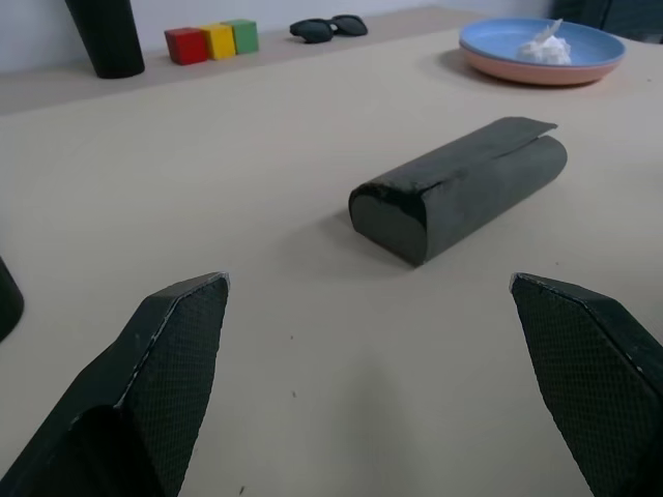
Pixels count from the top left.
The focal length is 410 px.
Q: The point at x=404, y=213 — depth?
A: Roughly 0.210 m
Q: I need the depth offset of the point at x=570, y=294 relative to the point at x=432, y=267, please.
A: Roughly -0.135 m
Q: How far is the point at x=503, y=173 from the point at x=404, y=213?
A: Roughly 0.081 m
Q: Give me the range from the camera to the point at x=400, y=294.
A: Roughly 0.199 m
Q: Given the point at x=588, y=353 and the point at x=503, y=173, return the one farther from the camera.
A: The point at x=503, y=173
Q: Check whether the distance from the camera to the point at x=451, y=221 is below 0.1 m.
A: No
